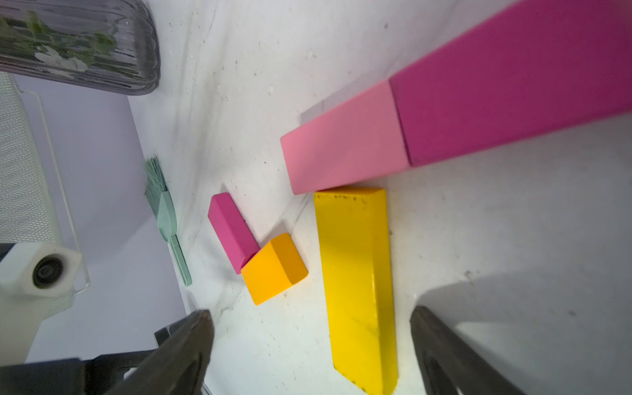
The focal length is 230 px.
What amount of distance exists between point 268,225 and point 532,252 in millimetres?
140

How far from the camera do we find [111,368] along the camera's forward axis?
0.170 meters

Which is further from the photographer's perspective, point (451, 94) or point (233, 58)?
point (233, 58)

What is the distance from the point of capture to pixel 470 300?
3.30 inches

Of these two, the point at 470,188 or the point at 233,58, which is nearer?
the point at 470,188

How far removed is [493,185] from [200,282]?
14.21 inches

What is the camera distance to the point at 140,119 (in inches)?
15.13

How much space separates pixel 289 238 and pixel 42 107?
1.720 feet

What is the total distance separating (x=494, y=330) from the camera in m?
0.081

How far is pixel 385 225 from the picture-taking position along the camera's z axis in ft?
0.317

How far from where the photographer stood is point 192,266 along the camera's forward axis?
34.6 cm

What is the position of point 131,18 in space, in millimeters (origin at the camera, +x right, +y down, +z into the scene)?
(-205, -185, 242)

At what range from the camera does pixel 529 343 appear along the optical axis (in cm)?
7.5

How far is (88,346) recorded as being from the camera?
1.305 feet

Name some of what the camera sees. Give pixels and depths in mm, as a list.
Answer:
- yellow block [355,280]: 100 mm
- light pink block [344,144]: 88 mm

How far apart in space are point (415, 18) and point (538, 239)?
7.4cm

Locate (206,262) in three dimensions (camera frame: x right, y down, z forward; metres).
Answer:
(-0.141, 0.078, 0.291)

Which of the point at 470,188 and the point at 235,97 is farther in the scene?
the point at 235,97
